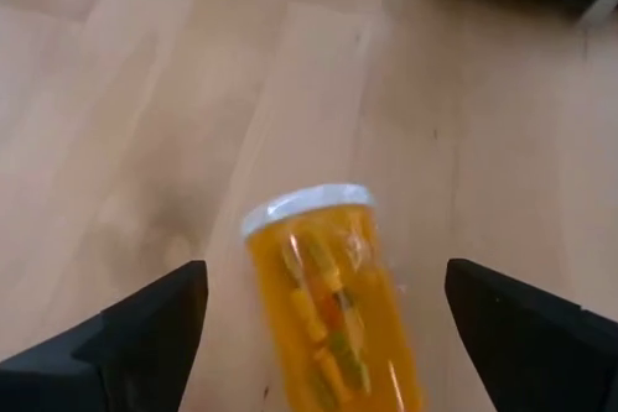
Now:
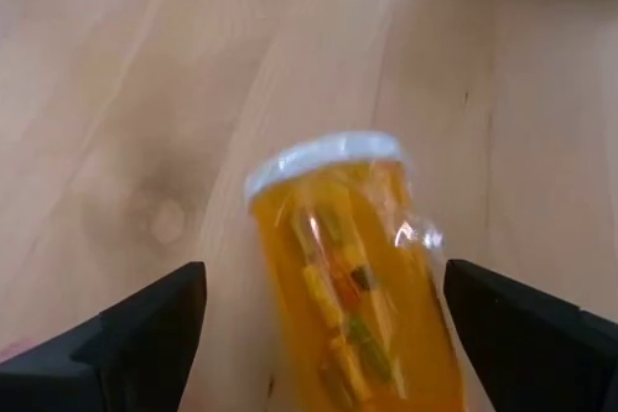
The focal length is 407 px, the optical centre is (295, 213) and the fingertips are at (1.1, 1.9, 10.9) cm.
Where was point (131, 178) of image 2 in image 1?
[144, 216]
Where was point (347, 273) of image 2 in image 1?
[328, 296]
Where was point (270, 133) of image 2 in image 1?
[263, 173]
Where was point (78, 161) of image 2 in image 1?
[100, 201]
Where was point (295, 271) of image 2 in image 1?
[284, 295]
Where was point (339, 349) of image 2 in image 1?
[323, 360]
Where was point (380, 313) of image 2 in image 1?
[352, 330]
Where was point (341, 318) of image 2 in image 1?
[323, 334]
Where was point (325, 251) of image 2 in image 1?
[309, 279]
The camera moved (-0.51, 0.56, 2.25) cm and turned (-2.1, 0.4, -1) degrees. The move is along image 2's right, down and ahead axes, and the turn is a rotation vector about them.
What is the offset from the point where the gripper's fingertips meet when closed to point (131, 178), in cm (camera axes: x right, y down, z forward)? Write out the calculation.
Match in image 1: (144, 216)
Lens distortion: small
With the camera's turn undone = (144, 216) rotated by (2.1, -0.4, 1) degrees = (141, 198)
Shift in y = 198 − 178 = 20 px
Pixels from centre = 198 − 213 = -15 px
Depth = (focal length × move down − pixels from centre × move ahead) ÷ shift = (407 × 0.56 − (-15) × 2.25) ÷ 20 = (227.92 − (-33.75)) ÷ 20 = 261.67 ÷ 20 = 13.1 cm
Right of the camera = (x − centre x) × depth ÷ focal length = (131 − 295) × 13.1 ÷ 407 = -5.3 cm
Down from the camera = (y − centre y) × depth ÷ focal length = (178 − 213) × 13.1 ÷ 407 = -1.1 cm
Offset = (right, down, depth) − fingertips = (-5.3, -1.1, 13.1) − (1.1, 1.9, 10.9) = (-6.4, -3.0, 2.2) cm
Between the fingers? no
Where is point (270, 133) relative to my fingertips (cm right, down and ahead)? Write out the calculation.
Match in image 1: (263, 173)
Lens distortion: small
With the camera's turn undone = (263, 173) rotated by (2.1, -0.4, 1) degrees = (261, 157)
Shift in y = 157 − 133 = 24 px
Pixels from centre = 157 − 213 = -56 px
Depth = (focal length × move down − pixels from centre × move ahead) ÷ shift = (407 × 0.56 − (-56) × 2.25) ÷ 24 = (227.92 − (-126)) ÷ 24 = 353.92 ÷ 24 = 14.7 cm
Right of the camera = (x − centre x) × depth ÷ focal length = (270 − 295) × 14.7 ÷ 407 = -0.9 cm
Down from the camera = (y − centre y) × depth ÷ focal length = (133 − 213) × 14.7 ÷ 407 = -2.9 cm
Offset = (right, down, depth) − fingertips = (-0.9, -2.9, 14.7) − (1.1, 1.9, 10.9) = (-2.0, -4.8, 3.8) cm
Between the fingers? no
